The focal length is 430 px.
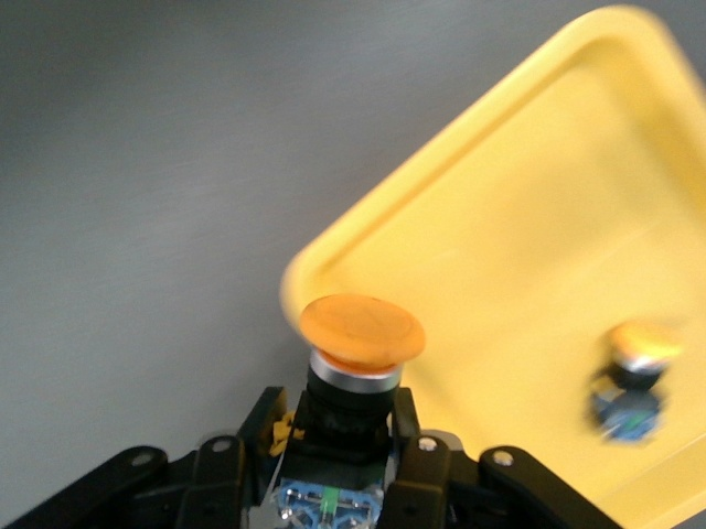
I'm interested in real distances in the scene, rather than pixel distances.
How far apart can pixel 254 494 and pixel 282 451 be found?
17 mm

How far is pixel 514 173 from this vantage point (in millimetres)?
270

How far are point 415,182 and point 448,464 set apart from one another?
0.17m

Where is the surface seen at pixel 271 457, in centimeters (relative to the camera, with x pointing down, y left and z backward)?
(6.3, 2.8, -14.0)

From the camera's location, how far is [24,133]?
271 millimetres

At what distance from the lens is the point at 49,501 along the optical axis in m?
0.10

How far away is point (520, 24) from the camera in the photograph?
9.78 inches

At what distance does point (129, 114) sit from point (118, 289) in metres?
0.12

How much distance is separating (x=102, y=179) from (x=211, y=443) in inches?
9.04

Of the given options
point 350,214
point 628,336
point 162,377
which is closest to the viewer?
point 350,214

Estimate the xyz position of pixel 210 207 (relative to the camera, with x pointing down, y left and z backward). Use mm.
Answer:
(-39, 96, -282)

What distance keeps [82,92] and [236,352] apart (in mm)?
196

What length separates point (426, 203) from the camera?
10.87 inches

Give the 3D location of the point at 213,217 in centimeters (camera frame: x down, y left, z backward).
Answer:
(-3.2, 9.5, -28.4)

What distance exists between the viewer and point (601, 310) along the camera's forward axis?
0.29 m

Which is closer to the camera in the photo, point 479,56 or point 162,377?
point 479,56

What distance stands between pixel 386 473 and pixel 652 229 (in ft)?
0.82

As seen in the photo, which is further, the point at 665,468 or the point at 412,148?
the point at 665,468

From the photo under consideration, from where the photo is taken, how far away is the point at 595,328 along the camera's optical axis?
0.30m

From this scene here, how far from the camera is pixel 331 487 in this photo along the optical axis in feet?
0.41

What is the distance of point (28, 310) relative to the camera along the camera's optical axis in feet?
1.00

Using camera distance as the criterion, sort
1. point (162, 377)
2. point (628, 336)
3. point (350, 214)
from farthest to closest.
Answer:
point (162, 377)
point (628, 336)
point (350, 214)

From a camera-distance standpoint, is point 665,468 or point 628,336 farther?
point 665,468
